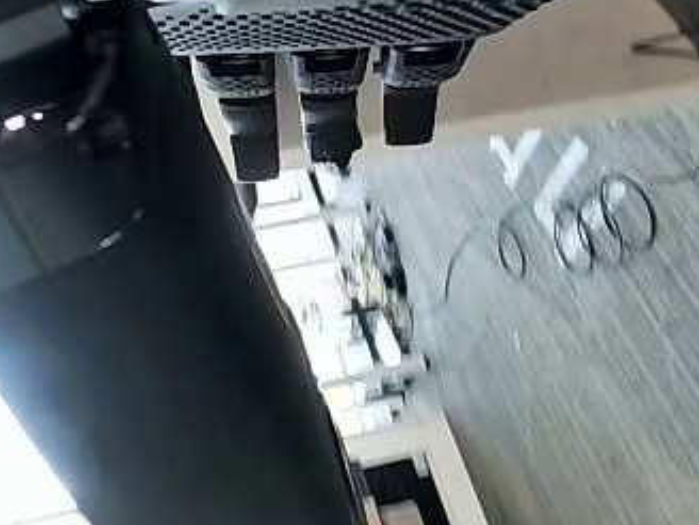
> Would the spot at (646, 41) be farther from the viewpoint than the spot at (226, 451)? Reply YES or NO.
YES
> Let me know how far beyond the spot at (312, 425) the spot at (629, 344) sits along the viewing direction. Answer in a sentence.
I'd say 51.0 inches.
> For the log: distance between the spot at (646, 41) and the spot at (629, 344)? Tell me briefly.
Roughly 24.1 inches.
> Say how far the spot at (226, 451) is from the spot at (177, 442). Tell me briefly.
Estimated: 0.2 inches.
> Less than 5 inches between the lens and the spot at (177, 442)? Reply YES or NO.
YES
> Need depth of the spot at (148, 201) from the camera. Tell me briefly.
2.3 inches.
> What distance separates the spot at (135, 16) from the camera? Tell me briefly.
Estimated at 2.3 inches.
